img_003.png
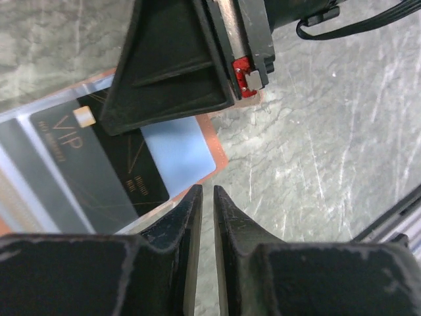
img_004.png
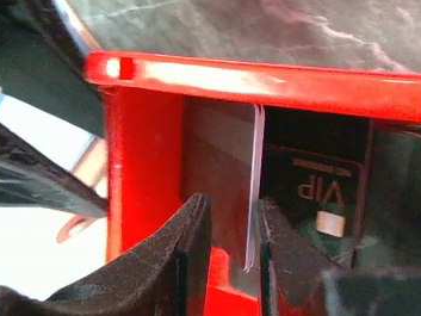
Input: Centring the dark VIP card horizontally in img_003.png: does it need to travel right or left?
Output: right
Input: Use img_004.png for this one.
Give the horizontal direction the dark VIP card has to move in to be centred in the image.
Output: left
